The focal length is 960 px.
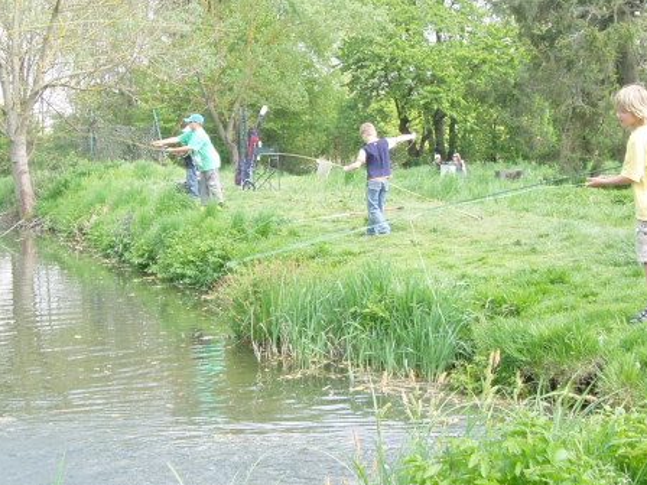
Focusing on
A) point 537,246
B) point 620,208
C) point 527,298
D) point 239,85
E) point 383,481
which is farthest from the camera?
point 239,85

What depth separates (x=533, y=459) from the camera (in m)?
3.69

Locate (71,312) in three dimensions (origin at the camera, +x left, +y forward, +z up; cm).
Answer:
(307, 1180, -85)

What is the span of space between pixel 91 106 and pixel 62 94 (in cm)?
91

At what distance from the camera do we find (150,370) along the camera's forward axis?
8.49 m

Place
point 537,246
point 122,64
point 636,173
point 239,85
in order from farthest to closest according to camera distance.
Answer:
1. point 239,85
2. point 122,64
3. point 537,246
4. point 636,173

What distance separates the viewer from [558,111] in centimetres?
2413

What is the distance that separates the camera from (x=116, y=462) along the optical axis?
5829mm

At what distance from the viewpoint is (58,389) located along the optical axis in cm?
782

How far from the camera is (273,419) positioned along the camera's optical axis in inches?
265

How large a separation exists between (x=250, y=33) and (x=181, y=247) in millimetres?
21549

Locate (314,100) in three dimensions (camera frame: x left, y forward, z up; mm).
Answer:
(425, 43687, 6464)

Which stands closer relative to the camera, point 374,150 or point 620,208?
point 374,150

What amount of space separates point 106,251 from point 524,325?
39.6 feet

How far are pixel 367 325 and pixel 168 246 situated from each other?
23.2 ft

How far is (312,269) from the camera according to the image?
9900mm

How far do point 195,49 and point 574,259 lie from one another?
17449 mm

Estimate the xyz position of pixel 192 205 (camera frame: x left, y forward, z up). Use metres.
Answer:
(2.24, 16.53, 0.63)

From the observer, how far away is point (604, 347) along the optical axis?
6.55 m

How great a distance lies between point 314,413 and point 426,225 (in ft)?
24.3

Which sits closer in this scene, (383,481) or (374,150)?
(383,481)

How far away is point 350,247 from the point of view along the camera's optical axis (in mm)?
12076
